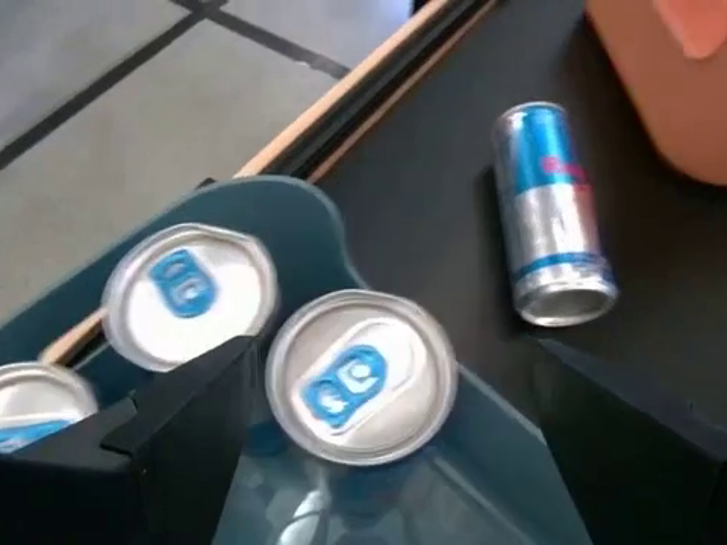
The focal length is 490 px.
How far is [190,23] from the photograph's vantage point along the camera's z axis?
5.814 ft

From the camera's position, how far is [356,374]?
0.136 meters

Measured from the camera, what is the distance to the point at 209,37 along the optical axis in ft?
5.689

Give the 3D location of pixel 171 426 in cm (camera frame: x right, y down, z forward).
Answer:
(-2.7, 2.1, 6.7)

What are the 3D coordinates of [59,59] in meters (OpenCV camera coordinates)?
(-1.059, -0.742, 1.668)

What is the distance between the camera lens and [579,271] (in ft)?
0.832

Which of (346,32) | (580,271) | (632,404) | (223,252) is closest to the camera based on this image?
(632,404)

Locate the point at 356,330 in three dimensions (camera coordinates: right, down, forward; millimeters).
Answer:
(-2, 17, 142)

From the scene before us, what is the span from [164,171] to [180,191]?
0.316 ft

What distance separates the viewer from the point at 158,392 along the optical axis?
0.246 ft

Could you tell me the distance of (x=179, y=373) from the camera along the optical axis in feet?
0.272

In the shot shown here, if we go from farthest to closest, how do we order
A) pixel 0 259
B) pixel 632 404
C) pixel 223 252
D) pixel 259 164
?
pixel 0 259
pixel 259 164
pixel 223 252
pixel 632 404

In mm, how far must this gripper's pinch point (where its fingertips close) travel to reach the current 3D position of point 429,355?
33

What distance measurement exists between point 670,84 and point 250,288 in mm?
331

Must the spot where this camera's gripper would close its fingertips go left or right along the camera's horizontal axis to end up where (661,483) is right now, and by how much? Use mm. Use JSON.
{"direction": "right", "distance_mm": 34}

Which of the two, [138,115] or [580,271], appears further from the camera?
[138,115]

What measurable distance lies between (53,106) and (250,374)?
1.839 meters

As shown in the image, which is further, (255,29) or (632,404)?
(255,29)

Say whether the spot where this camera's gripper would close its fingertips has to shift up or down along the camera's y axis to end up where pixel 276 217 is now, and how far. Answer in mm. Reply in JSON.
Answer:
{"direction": "up", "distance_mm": 42}

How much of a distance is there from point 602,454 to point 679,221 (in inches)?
12.28

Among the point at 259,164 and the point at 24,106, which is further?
the point at 24,106

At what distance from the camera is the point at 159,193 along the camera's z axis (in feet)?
4.528

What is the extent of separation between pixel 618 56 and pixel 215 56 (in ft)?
5.205

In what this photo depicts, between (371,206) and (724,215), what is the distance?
0.238 metres

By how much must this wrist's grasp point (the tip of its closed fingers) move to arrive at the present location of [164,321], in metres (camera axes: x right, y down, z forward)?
(-0.067, -0.005, 0.036)

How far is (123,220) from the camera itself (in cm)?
133.0

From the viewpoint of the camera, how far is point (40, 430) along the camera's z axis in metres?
0.126
